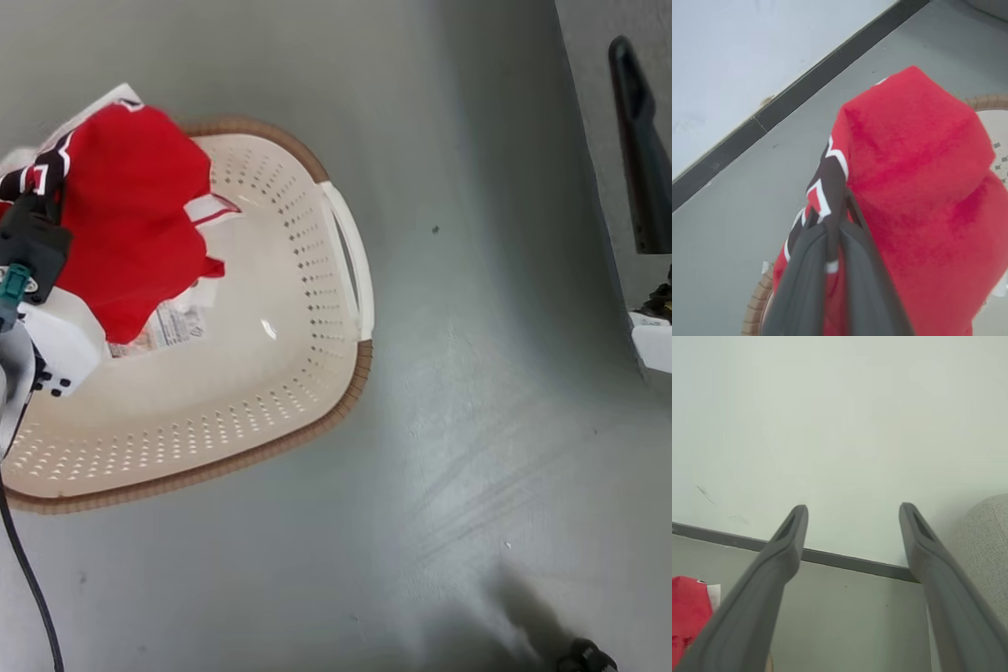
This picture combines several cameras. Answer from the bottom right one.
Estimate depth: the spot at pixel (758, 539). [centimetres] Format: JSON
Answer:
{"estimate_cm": 62.0}
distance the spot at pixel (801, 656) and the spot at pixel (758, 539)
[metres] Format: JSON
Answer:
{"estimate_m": 0.303}
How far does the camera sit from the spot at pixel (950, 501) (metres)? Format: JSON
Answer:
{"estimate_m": 0.423}
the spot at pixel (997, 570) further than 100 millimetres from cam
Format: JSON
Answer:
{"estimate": true}
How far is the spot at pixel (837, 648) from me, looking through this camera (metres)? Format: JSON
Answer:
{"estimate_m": 0.458}
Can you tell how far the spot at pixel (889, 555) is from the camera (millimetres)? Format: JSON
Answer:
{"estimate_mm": 546}
